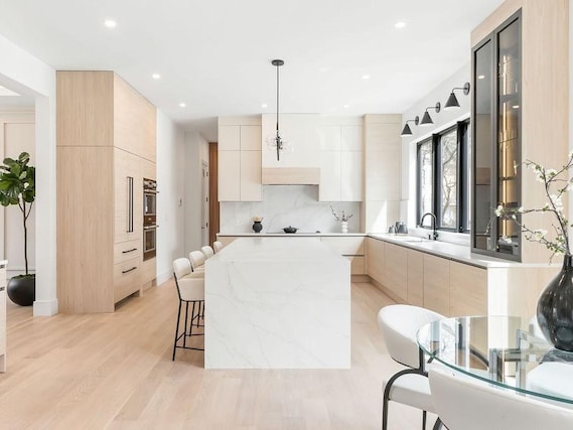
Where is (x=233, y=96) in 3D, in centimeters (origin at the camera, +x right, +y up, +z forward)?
(-73, 162, 617)

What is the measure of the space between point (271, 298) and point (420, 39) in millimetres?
2754

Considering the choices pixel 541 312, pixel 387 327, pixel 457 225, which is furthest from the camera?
pixel 457 225

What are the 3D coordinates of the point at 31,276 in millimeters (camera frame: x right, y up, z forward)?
(-3040, -733, 5386)

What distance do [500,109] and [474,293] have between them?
147 centimetres

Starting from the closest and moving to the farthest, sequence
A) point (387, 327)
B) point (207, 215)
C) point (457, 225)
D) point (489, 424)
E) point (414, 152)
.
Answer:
1. point (489, 424)
2. point (387, 327)
3. point (457, 225)
4. point (414, 152)
5. point (207, 215)

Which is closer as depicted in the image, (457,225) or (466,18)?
(466,18)

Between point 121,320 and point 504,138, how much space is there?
4045mm

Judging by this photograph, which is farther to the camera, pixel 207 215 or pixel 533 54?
pixel 207 215

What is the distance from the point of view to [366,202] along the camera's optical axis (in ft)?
24.0

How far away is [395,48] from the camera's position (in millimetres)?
4438

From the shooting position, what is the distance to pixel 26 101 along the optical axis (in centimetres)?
615

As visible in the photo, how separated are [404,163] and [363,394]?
16.1 feet

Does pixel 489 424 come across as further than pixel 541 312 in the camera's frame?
No

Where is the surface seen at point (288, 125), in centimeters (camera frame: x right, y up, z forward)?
(3, 145, 734)

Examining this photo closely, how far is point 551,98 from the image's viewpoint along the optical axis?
311cm

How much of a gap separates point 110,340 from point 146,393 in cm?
135

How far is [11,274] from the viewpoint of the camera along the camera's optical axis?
6691 millimetres

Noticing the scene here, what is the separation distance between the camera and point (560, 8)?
309cm

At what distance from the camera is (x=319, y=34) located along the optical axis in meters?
4.08

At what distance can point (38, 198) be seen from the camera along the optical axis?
16.3ft

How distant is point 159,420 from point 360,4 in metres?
3.20

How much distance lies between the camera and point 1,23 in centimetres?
383
